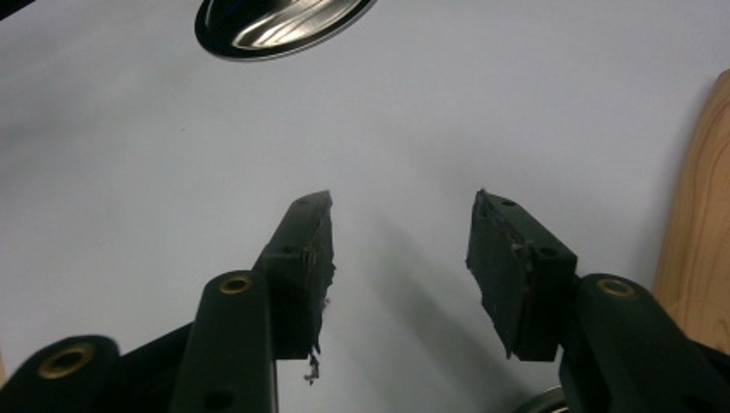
**I want to know how far the point at 50,281 is from the camera. Use centimetres. Tell me briefly.**
It's about 19cm away.

**What's the 3D distance the point at 510,83 to the point at 154,202? Use centimetres. Tell me briefly.**
About 19cm, straight-line.

**Hey, which is nearer the camera, the point at 510,83 or the point at 179,35? Tell me briefly.**
Should be the point at 510,83.

